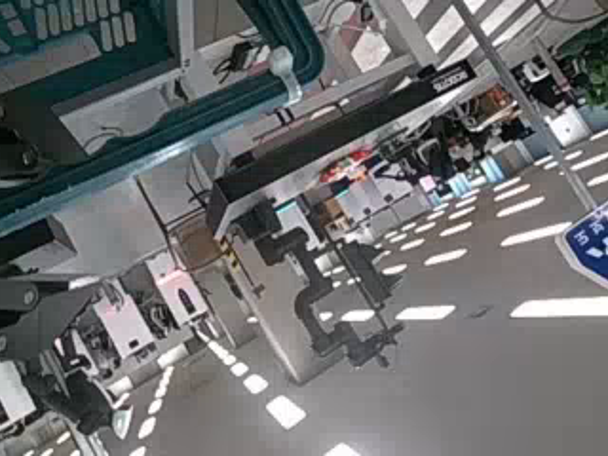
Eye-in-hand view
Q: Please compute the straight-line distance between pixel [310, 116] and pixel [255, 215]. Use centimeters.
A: about 46.1 cm
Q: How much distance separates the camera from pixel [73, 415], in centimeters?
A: about 197.2 cm
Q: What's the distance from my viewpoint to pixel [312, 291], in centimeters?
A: about 177.0 cm
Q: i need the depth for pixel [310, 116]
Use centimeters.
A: about 168.7 cm
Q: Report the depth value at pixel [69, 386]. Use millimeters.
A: about 2055 mm
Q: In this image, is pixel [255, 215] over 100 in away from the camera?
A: no
